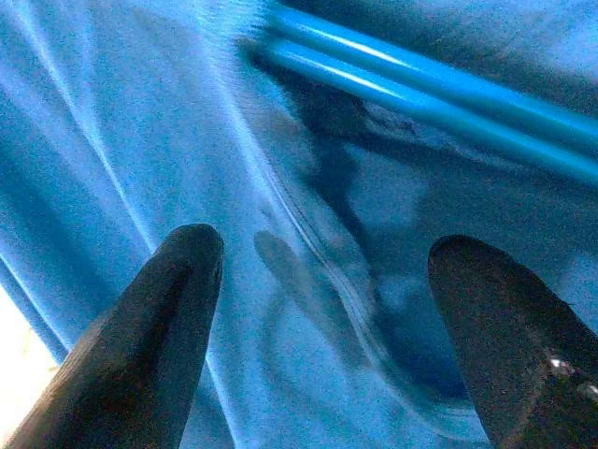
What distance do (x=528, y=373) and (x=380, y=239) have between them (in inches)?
2.39

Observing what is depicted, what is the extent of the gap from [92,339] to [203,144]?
3.05 inches

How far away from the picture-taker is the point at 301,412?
144mm

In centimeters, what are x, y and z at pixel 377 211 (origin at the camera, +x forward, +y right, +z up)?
(11.5, 2.3, 0.3)

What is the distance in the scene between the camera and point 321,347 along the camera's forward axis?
136 mm

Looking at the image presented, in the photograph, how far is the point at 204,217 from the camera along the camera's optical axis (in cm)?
12.9

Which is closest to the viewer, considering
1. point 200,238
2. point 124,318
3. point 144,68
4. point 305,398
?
point 124,318

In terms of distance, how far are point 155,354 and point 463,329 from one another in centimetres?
6.2

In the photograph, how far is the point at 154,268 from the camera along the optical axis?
71 millimetres

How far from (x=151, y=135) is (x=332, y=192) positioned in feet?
0.206

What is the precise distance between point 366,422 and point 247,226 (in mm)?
84

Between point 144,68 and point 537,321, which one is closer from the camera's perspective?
point 537,321

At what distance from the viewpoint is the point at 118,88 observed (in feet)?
0.401

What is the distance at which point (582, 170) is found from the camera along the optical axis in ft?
0.260

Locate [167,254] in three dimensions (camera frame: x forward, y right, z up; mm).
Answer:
(76, -27, -7)

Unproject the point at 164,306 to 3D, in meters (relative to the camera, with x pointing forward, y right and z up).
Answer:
(0.064, -0.023, -0.014)

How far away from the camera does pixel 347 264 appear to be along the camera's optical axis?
0.121m

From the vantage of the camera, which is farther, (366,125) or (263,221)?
(263,221)

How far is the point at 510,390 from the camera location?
0.215 ft

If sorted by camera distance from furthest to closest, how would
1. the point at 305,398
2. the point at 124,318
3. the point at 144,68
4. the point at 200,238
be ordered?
the point at 305,398, the point at 144,68, the point at 200,238, the point at 124,318

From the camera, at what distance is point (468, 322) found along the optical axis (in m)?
0.080

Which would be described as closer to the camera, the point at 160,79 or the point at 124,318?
the point at 124,318

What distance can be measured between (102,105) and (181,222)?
0.151 feet
